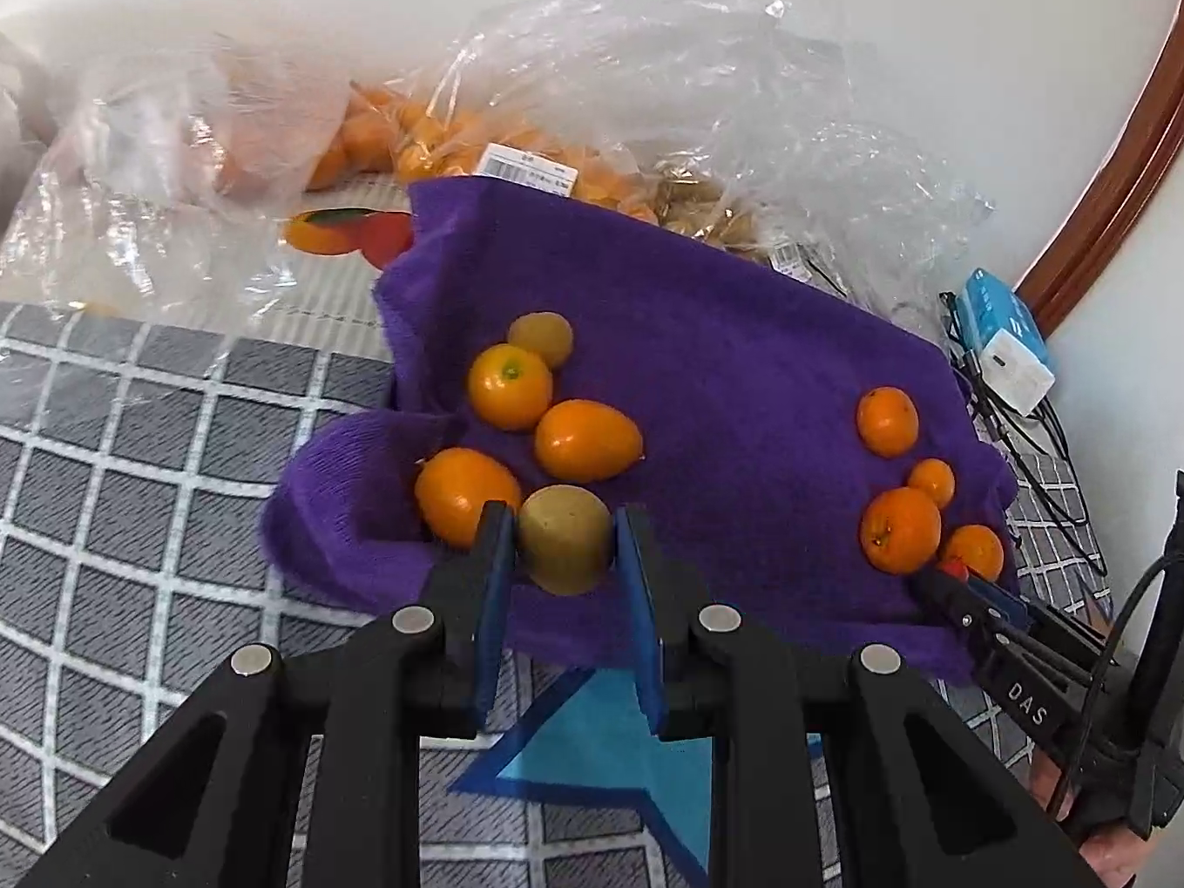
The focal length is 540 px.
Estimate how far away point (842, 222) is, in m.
0.34
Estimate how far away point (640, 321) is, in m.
0.27
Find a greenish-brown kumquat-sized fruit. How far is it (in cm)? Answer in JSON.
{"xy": [564, 539], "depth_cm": 10.7}
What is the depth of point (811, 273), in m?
0.32
